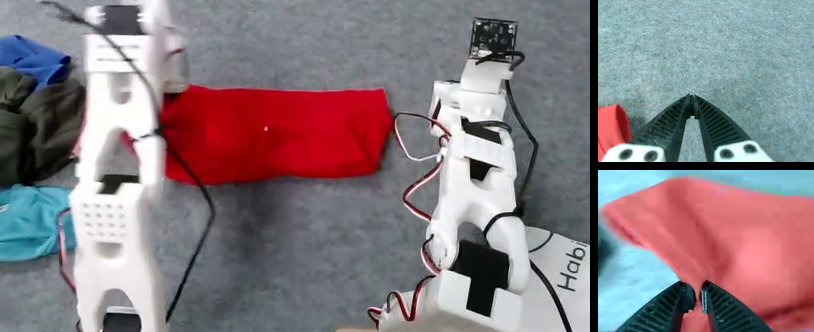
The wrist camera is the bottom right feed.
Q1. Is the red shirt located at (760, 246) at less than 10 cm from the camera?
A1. no

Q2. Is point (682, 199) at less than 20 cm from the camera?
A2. yes

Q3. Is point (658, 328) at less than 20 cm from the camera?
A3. yes

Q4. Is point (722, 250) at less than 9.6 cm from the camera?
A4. no

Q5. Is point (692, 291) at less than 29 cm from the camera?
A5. yes

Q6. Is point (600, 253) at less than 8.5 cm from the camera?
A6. no

